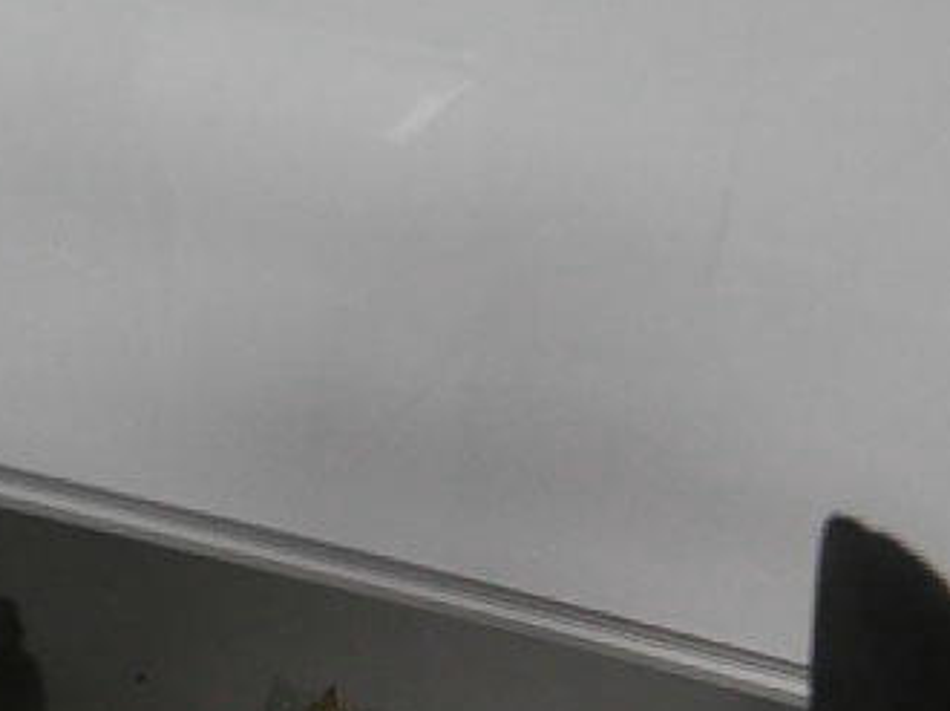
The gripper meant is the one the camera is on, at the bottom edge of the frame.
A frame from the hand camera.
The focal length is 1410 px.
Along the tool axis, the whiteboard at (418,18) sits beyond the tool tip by 195 millimetres.
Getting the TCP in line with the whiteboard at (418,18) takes 2 millimetres to the left and 23 millimetres up.
